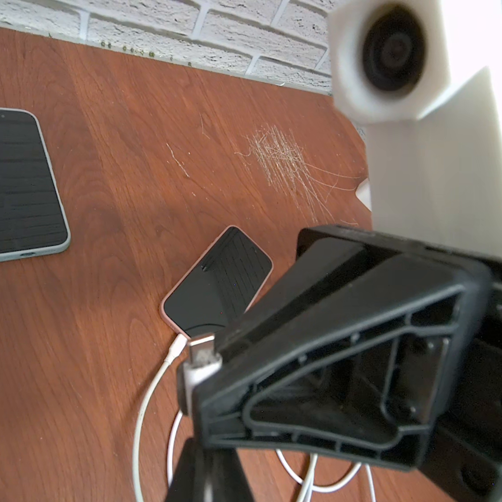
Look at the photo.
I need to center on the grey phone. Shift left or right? left
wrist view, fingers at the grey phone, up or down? up
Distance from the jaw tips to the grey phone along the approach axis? ~211 mm
